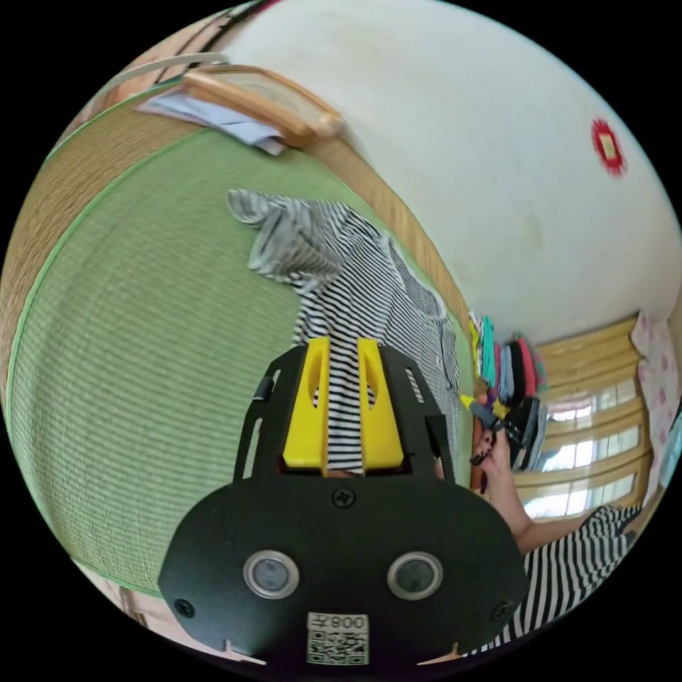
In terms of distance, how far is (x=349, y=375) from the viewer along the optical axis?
27.4 cm

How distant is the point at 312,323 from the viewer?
256 millimetres

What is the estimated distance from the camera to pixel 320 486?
49 millimetres

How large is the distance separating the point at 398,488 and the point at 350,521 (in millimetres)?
17

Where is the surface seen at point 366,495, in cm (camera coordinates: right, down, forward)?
(0.6, 4.2, 4.7)

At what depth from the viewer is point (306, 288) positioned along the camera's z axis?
0.257 meters

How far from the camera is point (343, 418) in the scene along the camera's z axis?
25.1 centimetres

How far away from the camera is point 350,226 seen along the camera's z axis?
1.145ft

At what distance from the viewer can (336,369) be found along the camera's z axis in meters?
0.264

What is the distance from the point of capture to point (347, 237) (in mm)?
339

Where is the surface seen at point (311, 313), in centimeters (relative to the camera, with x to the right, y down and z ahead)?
(-4.4, -4.4, 25.8)

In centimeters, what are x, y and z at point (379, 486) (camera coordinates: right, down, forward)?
(1.0, 4.0, 4.9)

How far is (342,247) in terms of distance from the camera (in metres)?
0.324
